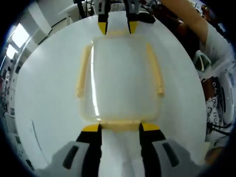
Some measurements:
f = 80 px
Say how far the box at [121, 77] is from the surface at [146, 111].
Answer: 2.9 in
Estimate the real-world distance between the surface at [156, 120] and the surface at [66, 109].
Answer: 6.6 in
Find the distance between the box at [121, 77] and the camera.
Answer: 5.4 in
